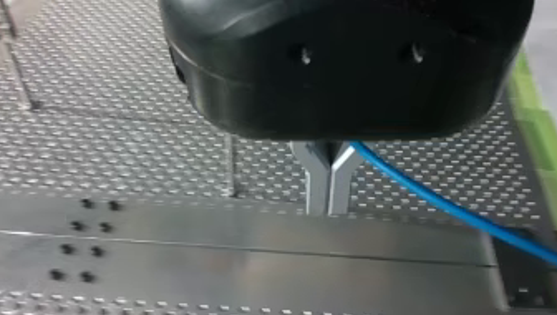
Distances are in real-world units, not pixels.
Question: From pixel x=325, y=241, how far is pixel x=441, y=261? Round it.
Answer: 5 in

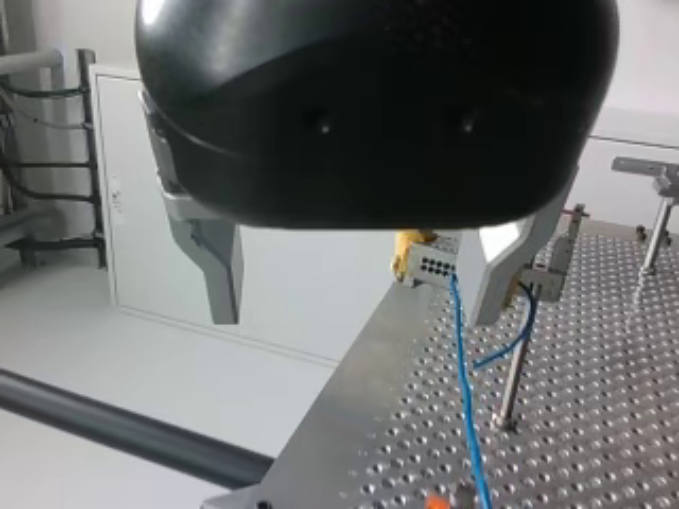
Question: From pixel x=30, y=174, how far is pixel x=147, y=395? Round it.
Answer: 36 in

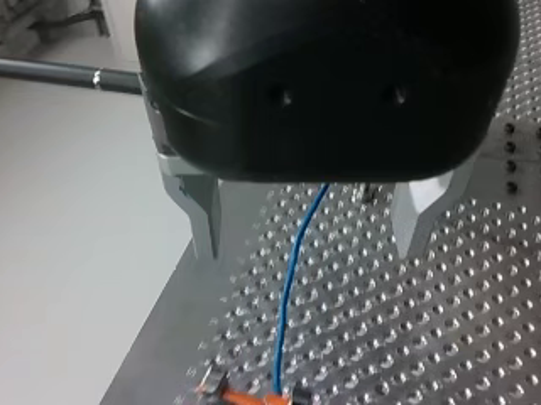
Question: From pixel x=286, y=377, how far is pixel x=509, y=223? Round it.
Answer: 9 in

